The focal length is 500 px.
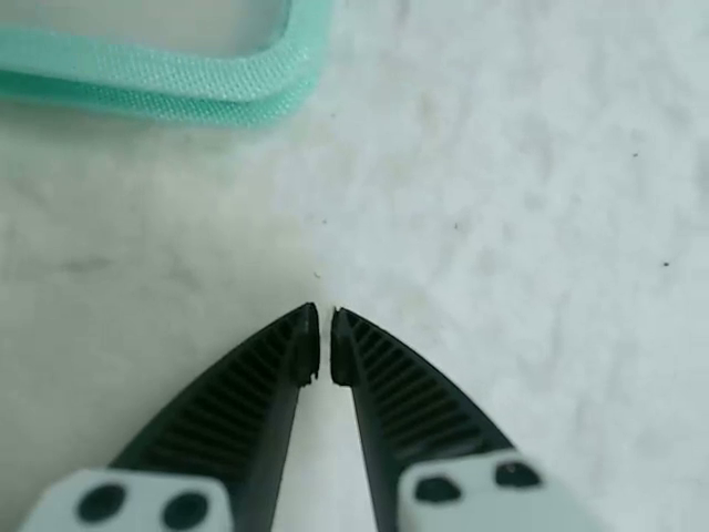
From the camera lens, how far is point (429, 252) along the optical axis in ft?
0.498

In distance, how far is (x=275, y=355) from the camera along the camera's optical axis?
116 mm

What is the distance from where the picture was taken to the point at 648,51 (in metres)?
0.165

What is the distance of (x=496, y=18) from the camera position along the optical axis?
0.161 metres

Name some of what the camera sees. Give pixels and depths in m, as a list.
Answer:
- pouch (223, 90): 0.134 m

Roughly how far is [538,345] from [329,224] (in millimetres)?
73

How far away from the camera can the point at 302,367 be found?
0.123 meters

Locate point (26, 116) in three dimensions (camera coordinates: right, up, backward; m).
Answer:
(-0.096, 0.042, -0.140)

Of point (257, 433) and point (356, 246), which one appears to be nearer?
point (257, 433)

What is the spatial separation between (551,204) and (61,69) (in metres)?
0.142

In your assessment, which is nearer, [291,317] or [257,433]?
[257,433]

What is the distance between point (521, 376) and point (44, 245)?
0.461 feet

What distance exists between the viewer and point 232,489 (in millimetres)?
80

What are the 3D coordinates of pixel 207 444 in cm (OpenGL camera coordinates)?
(-2.8, -3.2, -8.8)

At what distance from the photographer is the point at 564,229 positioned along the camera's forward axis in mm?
157

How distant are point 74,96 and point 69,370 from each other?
0.240 ft

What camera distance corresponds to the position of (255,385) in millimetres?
106
